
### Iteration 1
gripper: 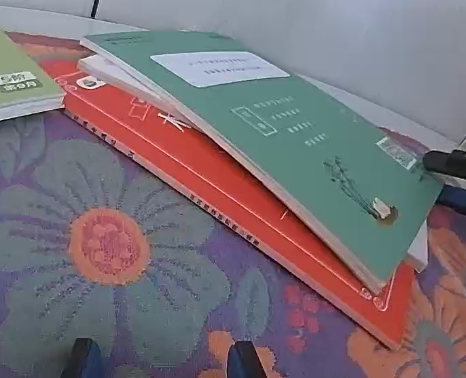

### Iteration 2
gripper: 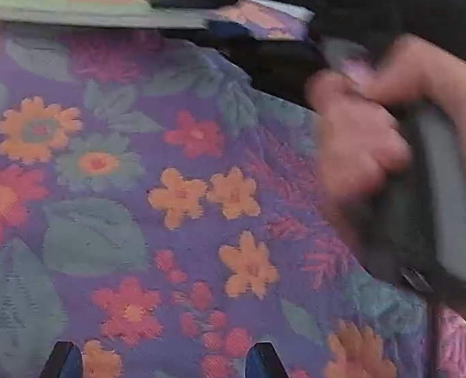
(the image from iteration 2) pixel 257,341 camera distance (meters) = 0.15
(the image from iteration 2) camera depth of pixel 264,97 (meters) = 0.27
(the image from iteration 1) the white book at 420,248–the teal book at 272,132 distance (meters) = 0.10
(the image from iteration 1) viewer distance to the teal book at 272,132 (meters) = 0.22
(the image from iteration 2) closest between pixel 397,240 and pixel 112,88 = pixel 397,240
